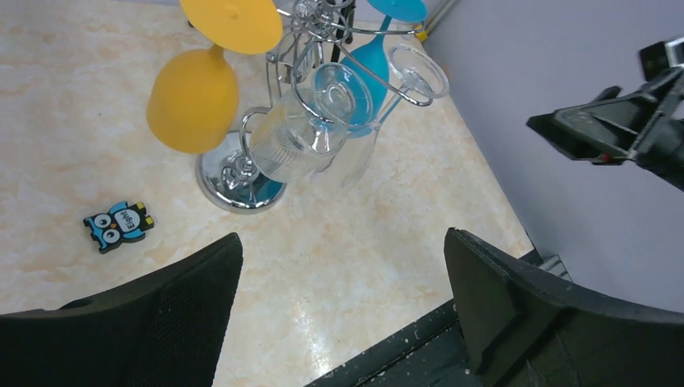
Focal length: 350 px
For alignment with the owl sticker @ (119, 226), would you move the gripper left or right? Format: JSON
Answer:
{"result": "left"}
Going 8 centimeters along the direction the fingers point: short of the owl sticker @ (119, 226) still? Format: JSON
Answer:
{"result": true}
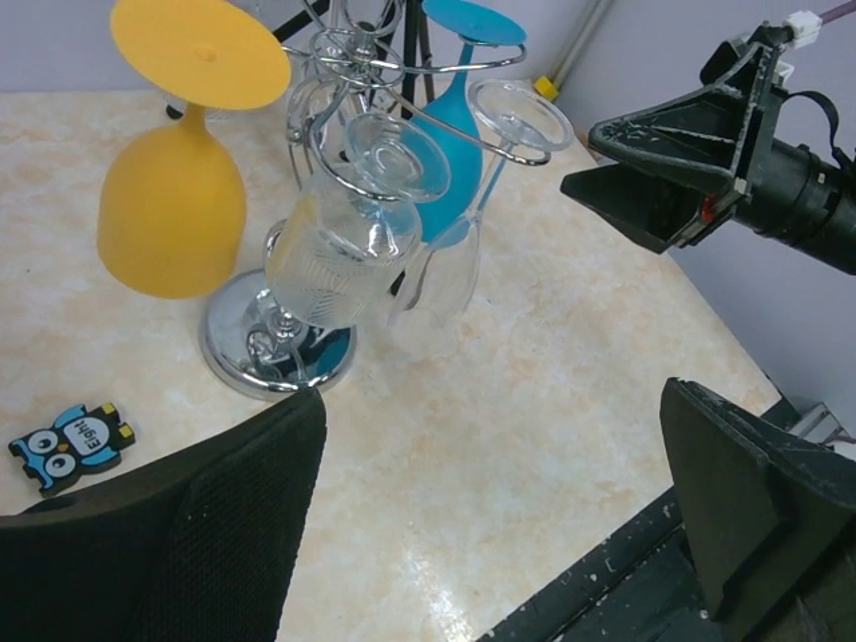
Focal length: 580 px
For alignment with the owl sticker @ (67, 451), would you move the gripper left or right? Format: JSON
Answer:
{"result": "left"}
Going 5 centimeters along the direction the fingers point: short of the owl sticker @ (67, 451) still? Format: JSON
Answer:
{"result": true}
